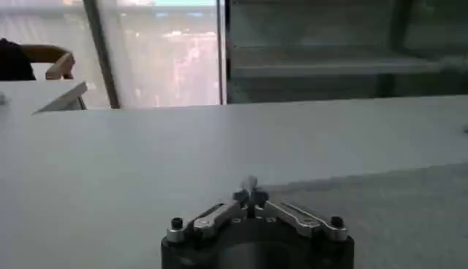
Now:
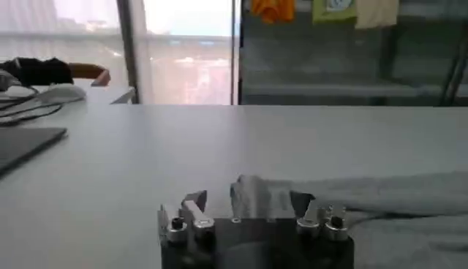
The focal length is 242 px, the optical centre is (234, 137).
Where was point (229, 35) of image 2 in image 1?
[215, 5]
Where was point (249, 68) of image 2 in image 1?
[239, 44]
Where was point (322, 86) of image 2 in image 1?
[327, 64]
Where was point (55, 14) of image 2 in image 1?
out of view
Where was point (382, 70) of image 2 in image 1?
[392, 41]
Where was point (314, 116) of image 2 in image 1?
[333, 121]
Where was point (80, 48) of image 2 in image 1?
[36, 26]
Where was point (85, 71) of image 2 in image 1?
[44, 54]
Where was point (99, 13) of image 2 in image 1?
out of view
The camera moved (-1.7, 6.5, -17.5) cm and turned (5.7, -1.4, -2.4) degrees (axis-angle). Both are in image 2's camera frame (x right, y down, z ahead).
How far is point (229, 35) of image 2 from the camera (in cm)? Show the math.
In image 1: (215, 5)
Lens distortion: small
Without the rotation = (215, 5) rotated by (-5.7, 1.4, 2.4) degrees = (226, 34)
Parallax in x = 226 − 229 = -3 px, too small to triangulate
Estimated depth ≈ 155.7 cm
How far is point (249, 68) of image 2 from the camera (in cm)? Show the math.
In image 1: (239, 44)
Lens distortion: small
Without the rotation = (239, 44) rotated by (-5.7, 1.4, 2.4) degrees = (248, 71)
Parallax in y = 71 − 68 = 3 px, too small to triangulate
Estimated depth ≈ 145.4 cm
